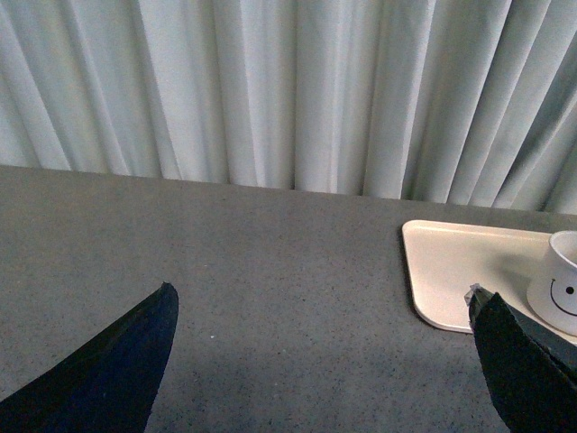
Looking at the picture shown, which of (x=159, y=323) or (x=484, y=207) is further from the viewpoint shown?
(x=484, y=207)

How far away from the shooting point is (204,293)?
440 millimetres

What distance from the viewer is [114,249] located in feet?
1.70

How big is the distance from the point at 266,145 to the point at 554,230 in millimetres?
511

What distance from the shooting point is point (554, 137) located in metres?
0.57

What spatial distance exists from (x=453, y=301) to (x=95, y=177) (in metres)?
0.70

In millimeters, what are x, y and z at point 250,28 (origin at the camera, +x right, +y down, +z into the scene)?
(-57, -290, 537)

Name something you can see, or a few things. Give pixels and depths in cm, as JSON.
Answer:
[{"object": "pale curtain", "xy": [270, 89], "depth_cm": 61.1}]

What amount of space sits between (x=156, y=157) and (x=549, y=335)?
73.0cm

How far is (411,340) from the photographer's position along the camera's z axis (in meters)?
0.39

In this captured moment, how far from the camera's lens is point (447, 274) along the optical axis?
48.0 cm

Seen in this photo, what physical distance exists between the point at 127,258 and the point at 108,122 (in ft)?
1.00

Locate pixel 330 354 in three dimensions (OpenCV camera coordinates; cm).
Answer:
(4.3, 13.6, 36.7)

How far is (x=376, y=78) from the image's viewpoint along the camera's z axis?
1.878 ft

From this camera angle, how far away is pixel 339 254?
51.9cm

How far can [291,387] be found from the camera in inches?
13.20

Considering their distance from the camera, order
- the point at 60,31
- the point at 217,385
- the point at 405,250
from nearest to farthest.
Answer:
1. the point at 217,385
2. the point at 405,250
3. the point at 60,31

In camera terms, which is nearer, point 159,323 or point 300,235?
point 159,323
